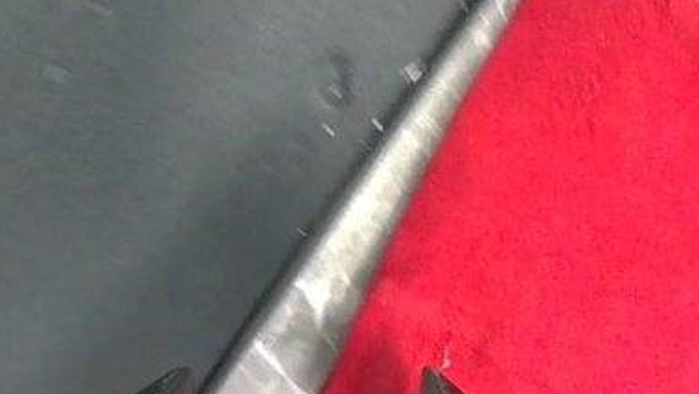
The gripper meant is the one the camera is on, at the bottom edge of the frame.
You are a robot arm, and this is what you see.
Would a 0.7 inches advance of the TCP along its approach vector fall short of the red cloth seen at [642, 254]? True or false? true
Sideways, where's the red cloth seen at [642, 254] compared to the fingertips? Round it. right 8 centimeters
